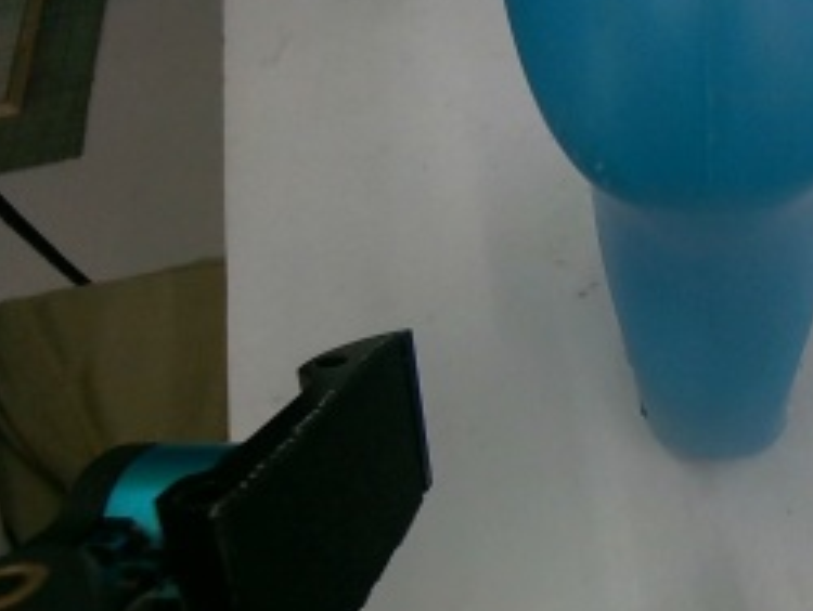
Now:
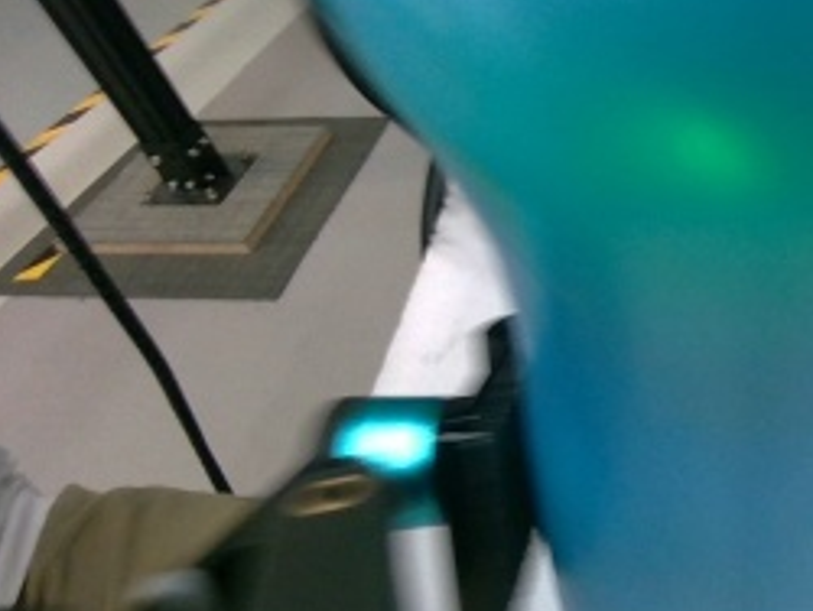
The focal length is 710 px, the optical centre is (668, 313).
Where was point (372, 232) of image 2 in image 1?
[158, 57]
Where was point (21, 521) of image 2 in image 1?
out of view
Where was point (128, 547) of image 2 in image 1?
[50, 333]
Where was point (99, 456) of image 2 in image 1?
out of view
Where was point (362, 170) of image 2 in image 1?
out of view
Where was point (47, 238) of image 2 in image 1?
out of view
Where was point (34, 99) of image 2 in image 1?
out of view
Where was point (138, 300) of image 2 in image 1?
out of view
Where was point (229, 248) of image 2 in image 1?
out of view
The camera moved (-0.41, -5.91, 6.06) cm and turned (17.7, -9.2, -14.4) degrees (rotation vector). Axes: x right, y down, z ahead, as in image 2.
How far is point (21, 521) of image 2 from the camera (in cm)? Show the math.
In image 1: out of view, so can't triangulate
Estimated depth ≈ 35.0 cm
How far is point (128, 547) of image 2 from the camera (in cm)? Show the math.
In image 1: (50, 333)
Lens distortion: too large to triangulate
Estimated depth ≈ 34.3 cm
